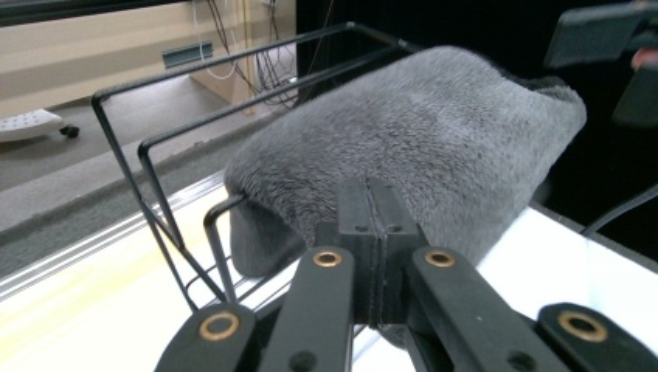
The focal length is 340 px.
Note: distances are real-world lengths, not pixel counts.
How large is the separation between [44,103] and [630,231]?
1.85 metres

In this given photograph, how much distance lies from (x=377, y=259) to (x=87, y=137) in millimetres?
1814

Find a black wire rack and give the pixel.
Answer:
(155, 194)

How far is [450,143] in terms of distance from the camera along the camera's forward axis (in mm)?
135

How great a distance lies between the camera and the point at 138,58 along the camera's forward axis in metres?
1.23

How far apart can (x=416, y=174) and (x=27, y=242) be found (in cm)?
143.4

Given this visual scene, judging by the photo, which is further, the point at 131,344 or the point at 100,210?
the point at 100,210

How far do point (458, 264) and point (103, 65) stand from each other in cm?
142.5

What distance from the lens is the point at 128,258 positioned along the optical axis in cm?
41.4

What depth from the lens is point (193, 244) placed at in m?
0.43

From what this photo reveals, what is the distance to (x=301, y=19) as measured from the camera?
4.249 feet

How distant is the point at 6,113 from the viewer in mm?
1038

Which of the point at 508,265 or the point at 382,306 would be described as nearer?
the point at 382,306

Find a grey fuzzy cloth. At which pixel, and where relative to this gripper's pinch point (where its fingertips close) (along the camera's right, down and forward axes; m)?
(435, 132), offset (0.033, -0.029, 0.023)

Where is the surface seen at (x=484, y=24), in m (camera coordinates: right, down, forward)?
(0.470, -0.491, 1.011)

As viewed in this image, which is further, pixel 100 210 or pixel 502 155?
pixel 100 210

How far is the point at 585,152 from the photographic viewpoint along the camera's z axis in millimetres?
997

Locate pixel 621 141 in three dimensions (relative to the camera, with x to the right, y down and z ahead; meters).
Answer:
(0.798, -0.122, 0.914)

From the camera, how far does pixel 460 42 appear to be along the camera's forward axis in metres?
1.10
